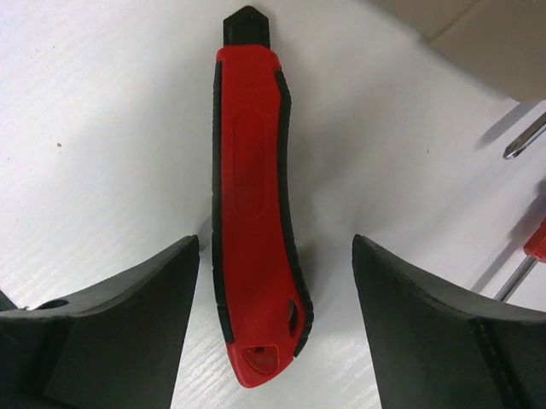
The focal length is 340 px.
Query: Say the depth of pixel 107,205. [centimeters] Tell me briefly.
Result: Pixel 107,205 lies at roughly 15.0 centimeters from the camera.
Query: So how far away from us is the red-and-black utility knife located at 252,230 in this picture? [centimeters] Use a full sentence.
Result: Along the camera's viewing axis, the red-and-black utility knife located at 252,230 is 12.7 centimeters out.
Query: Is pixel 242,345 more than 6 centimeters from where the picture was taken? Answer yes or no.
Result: Yes
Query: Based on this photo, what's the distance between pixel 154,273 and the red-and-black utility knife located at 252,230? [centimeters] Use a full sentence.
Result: The actual distance between pixel 154,273 and the red-and-black utility knife located at 252,230 is close to 4.0 centimeters.
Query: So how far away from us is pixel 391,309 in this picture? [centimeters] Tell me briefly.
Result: Pixel 391,309 sits 10.1 centimeters from the camera.
